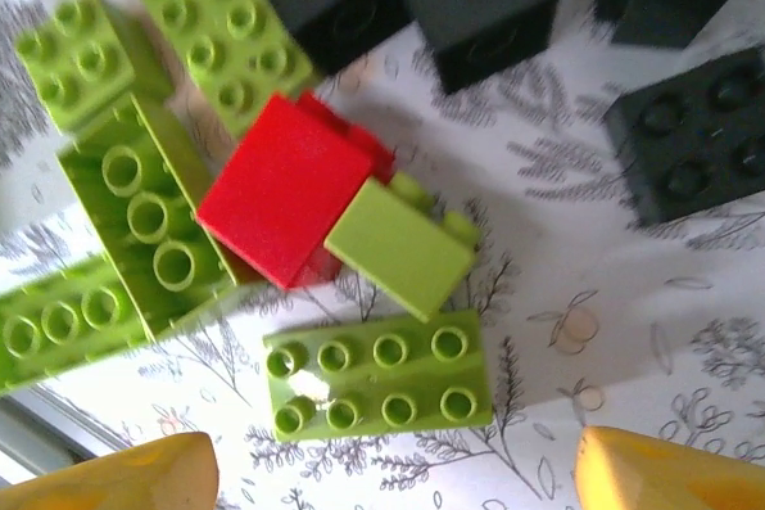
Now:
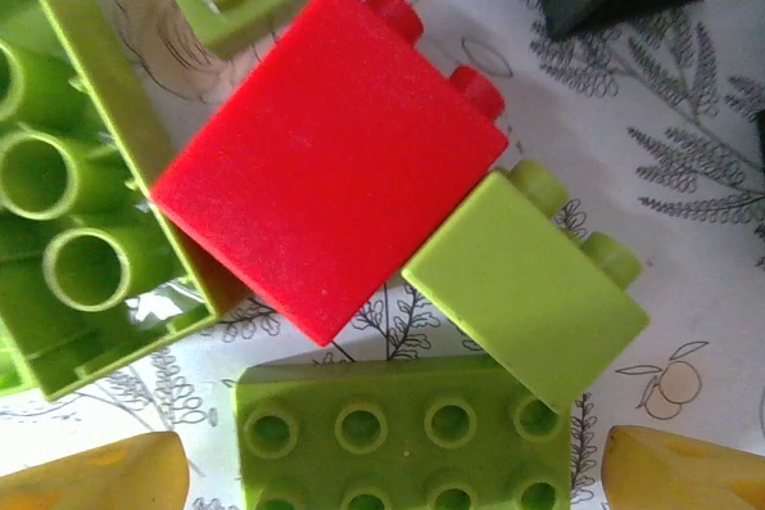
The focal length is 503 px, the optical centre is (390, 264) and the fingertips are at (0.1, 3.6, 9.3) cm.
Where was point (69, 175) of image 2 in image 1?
[164, 215]
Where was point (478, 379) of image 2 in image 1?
[408, 322]
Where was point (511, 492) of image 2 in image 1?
[439, 401]
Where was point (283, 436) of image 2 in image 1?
[287, 366]
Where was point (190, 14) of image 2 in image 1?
[225, 121]
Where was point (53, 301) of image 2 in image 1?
[159, 287]
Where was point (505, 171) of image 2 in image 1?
[386, 180]
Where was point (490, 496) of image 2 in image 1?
[426, 405]
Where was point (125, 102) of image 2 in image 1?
[191, 173]
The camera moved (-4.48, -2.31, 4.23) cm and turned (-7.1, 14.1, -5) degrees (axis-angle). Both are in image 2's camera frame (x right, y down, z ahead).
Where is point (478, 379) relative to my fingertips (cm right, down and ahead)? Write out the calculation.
Same point in image 1: (408, 322)
Lens distortion: small
Corrected for the turn = (408, 322) rotated by (7.1, -14.1, 5) degrees = (280, 256)
Shift in x = 280 - 478 = -198 px
Pixels from centre = 280 - 390 = -110 px
Depth = (focal length * move right - pixels from centre * move ahead) / shift = (503 * (-4.48) - (-110) * 4.23) / (-198) = (-2253.44 - (-465.3)) / (-198) = -1788.14 / (-198) = 9.0 cm
Right of the camera = (x - centre x) * depth / focal length = (478 - 390) * 9.0 / 503 = 1.6 cm
Down from the camera = (y - centre y) * depth / focal length = (379 - 264) * 9.0 / 503 = 2.1 cm
Offset = (right, down, depth) - fingertips = (1.6, 2.1, 9.0) - (0.1, 3.6, 9.3) = (1.5, -1.5, -0.3) cm
Between the fingers? maybe
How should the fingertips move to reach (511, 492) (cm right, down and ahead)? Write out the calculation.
Same point in image 1: (439, 401)
Lens distortion: small
Corrected for the turn = (439, 401) rotated by (7.1, -14.1, 5) degrees = (306, 335)
Shift in x = 306 - 511 = -205 px
Pixels from centre = 306 - 390 = -84 px
Depth = (focal length * move right - pixels from centre * move ahead) / shift = (503 * (-4.48) - (-84) * 4.23) / (-205) = (-2253.44 - (-355.32)) / (-205) = -1898.12 / (-205) = 9.3 cm
Right of the camera = (x - centre x) * depth / focal length = (511 - 390) * 9.3 / 503 = 2.2 cm
Down from the camera = (y - centre y) * depth / focal length = (492 - 264) * 9.3 / 503 = 4.2 cm
Offset = (right, down, depth) - fingertips = (2.2, 4.2, 9.3) - (0.1, 3.6, 9.3) = (2.1, 0.6, 0.0) cm
Between the fingers? maybe
